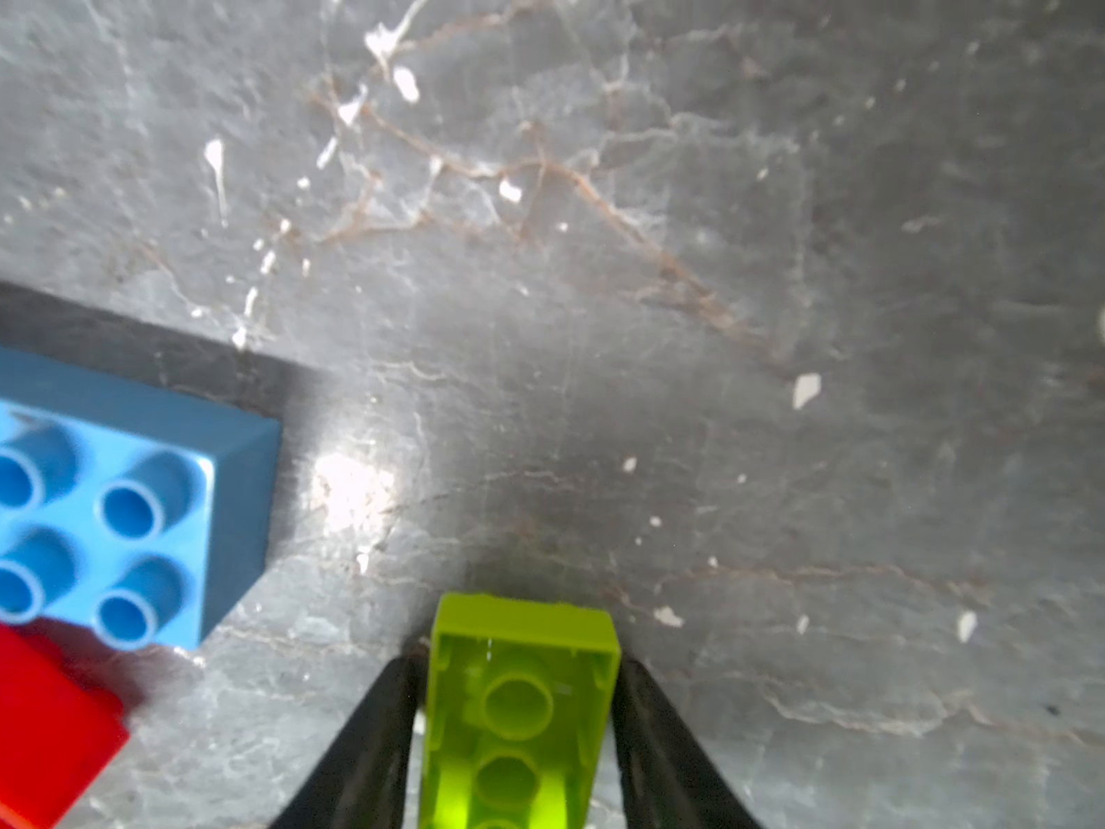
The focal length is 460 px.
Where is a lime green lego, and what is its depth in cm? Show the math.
Location: (523, 660)
Opposite edges: (427, 709), (605, 725)
Size in the image = √((605 − 427)² + (725 − 709)²) = 179 px
Physical size ≈ 3.2 cm
Distance = focal length × physical size / size in the image = 460 × 3.2 / 179 = 8.2 cm
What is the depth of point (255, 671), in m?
0.097
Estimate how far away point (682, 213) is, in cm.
7.4
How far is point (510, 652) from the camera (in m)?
0.081
